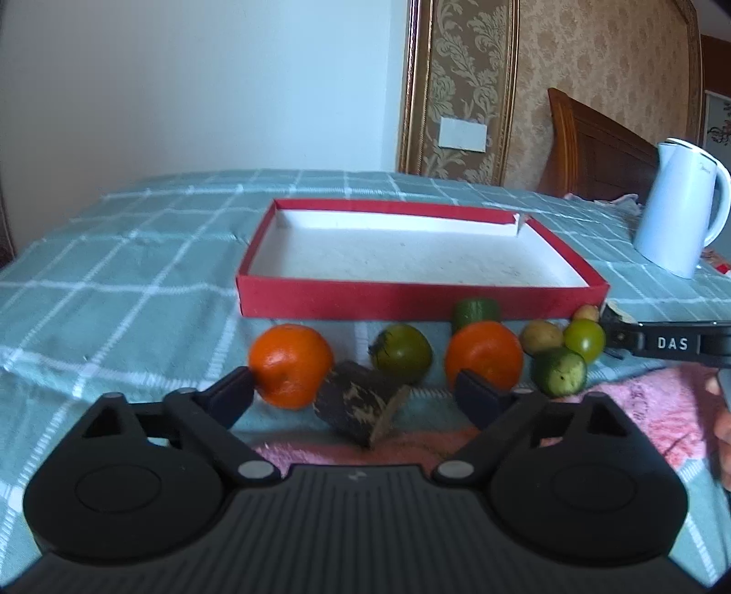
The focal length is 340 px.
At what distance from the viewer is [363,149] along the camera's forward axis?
0.926 m

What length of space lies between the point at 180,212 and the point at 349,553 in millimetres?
479

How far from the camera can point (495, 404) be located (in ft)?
0.346

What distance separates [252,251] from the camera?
0.871 ft

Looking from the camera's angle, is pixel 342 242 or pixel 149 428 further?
pixel 342 242

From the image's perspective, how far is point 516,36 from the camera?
2.568 feet

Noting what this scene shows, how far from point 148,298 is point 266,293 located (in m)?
0.114

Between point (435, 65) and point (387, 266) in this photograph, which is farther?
point (435, 65)

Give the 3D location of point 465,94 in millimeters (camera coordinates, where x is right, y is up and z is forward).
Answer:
(318, 567, 842)

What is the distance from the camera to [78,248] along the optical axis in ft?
1.028

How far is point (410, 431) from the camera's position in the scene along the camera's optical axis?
158 mm

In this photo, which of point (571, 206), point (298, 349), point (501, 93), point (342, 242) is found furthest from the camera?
point (501, 93)

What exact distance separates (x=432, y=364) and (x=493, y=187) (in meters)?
0.621

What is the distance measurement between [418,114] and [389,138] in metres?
0.111

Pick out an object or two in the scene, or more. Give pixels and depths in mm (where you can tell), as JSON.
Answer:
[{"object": "white kettle", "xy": [681, 220]}, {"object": "pink towel", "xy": [649, 411]}, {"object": "dark green tomato", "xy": [405, 352], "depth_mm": 176}]

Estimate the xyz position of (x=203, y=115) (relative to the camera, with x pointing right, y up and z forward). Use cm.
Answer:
(-39.6, 45.1, 74.1)

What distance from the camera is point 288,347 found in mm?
152

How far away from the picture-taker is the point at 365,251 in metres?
0.337
